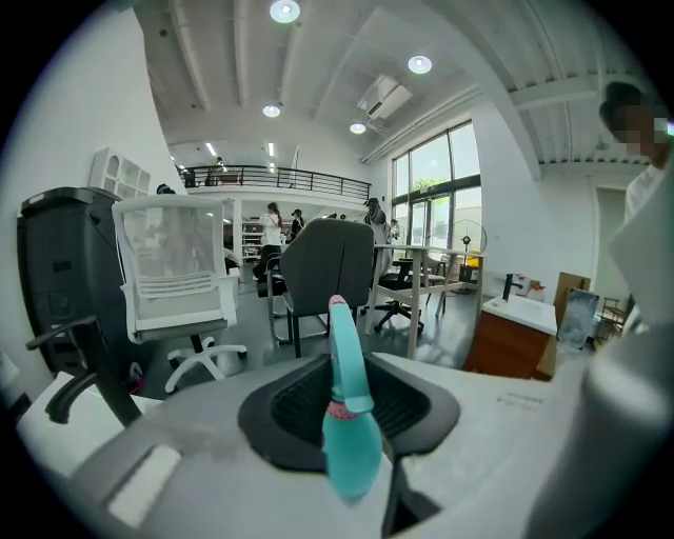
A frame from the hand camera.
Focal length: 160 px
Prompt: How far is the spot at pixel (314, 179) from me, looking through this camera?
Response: 482.1 cm

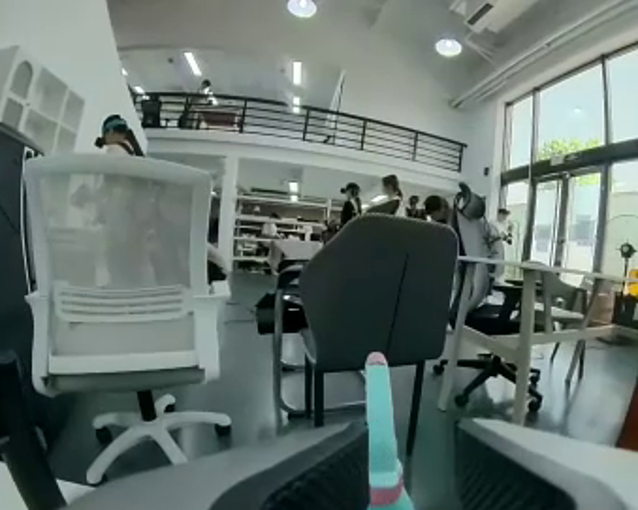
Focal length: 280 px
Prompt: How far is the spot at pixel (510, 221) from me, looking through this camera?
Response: 427.6 cm

